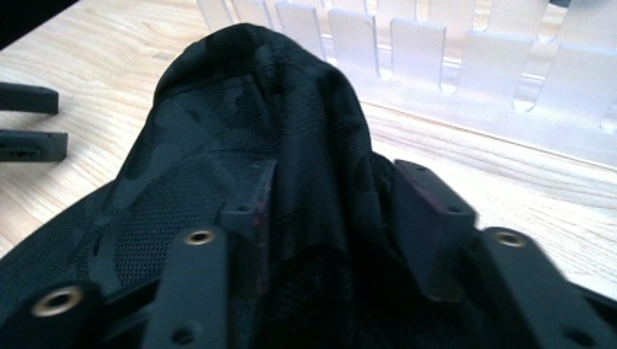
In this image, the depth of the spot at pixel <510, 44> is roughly 14.5 cm.
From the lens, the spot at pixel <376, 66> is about 19.7 cm away.
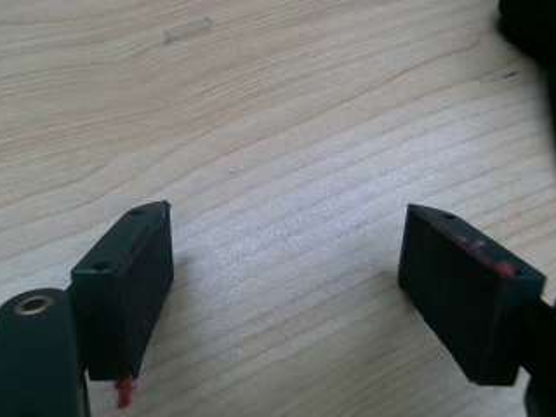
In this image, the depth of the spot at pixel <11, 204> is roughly 11.4 cm.
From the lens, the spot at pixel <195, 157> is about 12.7 cm away.
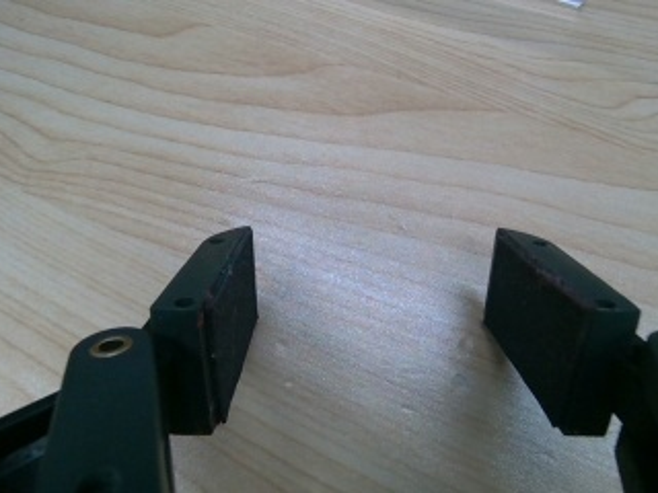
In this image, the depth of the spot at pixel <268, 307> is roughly 10.8 cm.
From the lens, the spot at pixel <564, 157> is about 13.0 cm away.
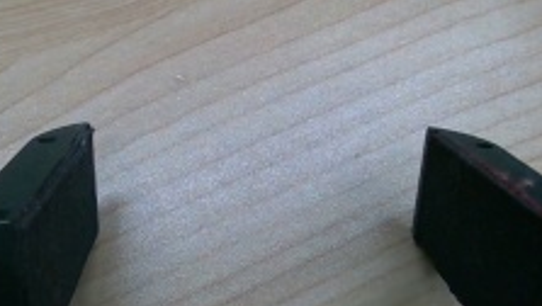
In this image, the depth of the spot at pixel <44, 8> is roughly 13.0 cm.
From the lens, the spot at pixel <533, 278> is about 7.2 cm away.
